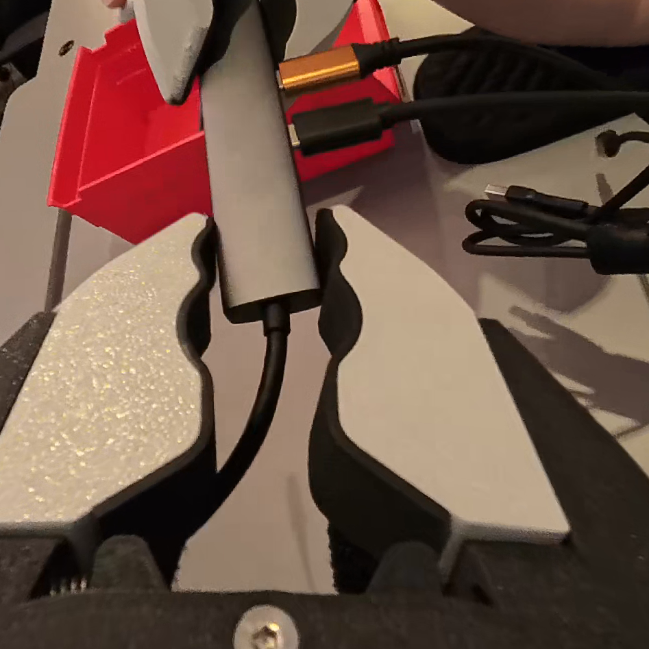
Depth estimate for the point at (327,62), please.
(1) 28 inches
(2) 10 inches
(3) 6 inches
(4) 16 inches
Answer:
(3)
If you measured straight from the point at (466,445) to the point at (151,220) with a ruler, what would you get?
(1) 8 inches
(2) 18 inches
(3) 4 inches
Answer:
(2)
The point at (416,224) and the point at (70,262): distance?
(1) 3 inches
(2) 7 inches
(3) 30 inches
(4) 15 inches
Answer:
(4)
